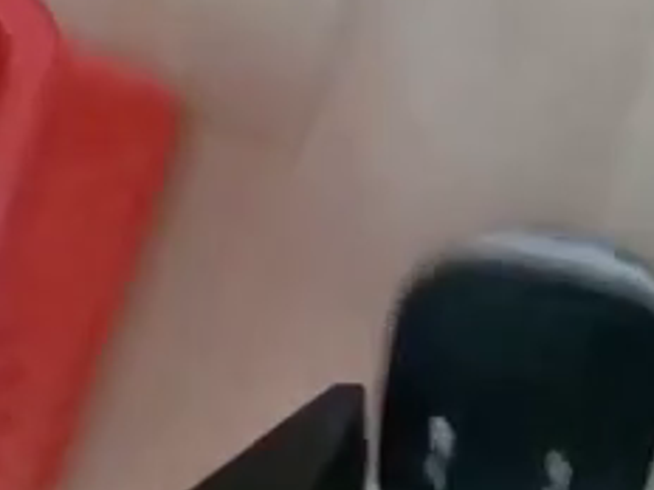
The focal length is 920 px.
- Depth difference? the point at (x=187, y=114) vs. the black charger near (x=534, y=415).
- About 0.044 m.
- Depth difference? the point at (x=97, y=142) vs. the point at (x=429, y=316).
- About 0.022 m.
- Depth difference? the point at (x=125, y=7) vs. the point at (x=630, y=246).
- About 0.022 m.
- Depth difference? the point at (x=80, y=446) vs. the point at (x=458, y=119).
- About 0.026 m.
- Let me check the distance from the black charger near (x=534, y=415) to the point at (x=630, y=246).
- About 0.036 m.
